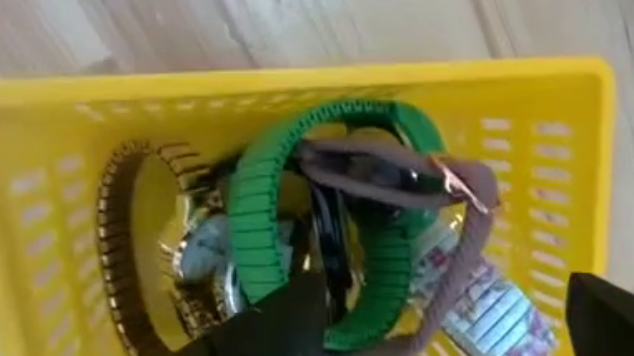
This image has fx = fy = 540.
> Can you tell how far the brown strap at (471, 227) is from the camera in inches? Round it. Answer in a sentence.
The image puts the brown strap at (471, 227) at a depth of 5 inches.
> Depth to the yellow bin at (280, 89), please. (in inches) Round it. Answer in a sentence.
Seen from the camera, the yellow bin at (280, 89) lies at a depth of 5 inches.
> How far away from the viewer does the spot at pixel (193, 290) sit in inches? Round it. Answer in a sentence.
The spot at pixel (193, 290) lies at roughly 6 inches from the camera.
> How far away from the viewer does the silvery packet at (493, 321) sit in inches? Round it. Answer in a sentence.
Relative to the camera, the silvery packet at (493, 321) sits at a depth of 6 inches.
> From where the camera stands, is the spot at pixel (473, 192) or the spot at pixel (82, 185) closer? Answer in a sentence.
Comparing the spot at pixel (473, 192) and the spot at pixel (82, 185), the smaller distance from the camera belongs to the spot at pixel (473, 192).
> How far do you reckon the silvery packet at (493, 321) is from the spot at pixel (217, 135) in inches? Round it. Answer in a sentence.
Between the silvery packet at (493, 321) and the spot at pixel (217, 135), the distance is 4 inches.
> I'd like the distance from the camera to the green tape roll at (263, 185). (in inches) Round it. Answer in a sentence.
Measured from the camera, the green tape roll at (263, 185) is 5 inches away.
